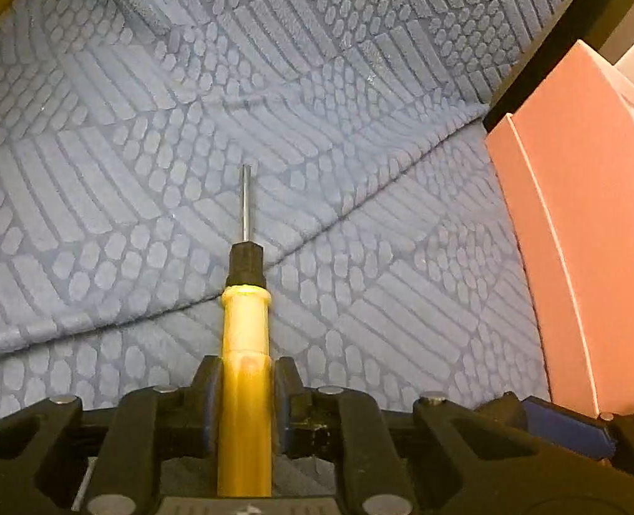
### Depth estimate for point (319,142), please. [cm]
24.1 cm.

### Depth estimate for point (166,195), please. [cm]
18.0 cm.

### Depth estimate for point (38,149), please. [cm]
16.3 cm.

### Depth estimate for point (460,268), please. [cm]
24.1 cm.

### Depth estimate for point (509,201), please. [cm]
30.2 cm.

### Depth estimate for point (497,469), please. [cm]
6.6 cm.

